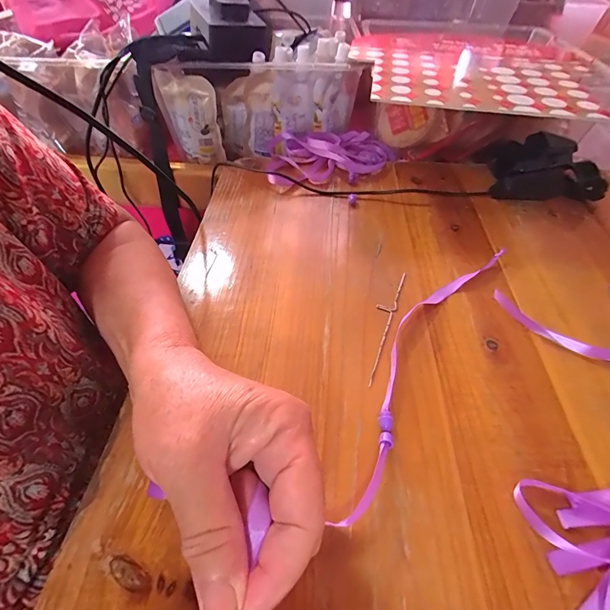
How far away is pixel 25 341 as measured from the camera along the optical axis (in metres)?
0.208

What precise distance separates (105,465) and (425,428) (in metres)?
0.205

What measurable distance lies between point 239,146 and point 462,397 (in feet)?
1.568

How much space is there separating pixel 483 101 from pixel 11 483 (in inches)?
19.19

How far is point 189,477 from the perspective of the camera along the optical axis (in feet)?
0.434

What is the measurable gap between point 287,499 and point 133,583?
0.378ft

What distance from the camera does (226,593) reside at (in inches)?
4.92

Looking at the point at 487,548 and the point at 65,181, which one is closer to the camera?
the point at 487,548

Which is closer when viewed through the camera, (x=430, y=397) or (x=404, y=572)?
(x=404, y=572)

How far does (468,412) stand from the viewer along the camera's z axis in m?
0.243

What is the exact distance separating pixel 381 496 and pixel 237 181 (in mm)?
379

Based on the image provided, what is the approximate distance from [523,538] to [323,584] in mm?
112

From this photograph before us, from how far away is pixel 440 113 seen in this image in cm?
45.3

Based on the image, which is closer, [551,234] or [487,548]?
[487,548]

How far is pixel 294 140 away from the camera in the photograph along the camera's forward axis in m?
0.504

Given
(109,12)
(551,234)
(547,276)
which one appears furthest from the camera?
(109,12)

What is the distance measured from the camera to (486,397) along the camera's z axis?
24.9 centimetres

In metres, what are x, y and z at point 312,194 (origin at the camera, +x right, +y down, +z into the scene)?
(0.009, -0.131, 0.419)

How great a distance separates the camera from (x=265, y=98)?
0.479m

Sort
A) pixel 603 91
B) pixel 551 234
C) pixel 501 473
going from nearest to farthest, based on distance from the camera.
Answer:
1. pixel 501 473
2. pixel 551 234
3. pixel 603 91

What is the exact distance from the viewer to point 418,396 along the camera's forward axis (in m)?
0.250

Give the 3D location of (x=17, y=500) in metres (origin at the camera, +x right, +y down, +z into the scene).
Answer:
(-0.171, 0.116, 0.211)

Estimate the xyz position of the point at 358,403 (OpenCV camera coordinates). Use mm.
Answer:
(37, 68, 245)
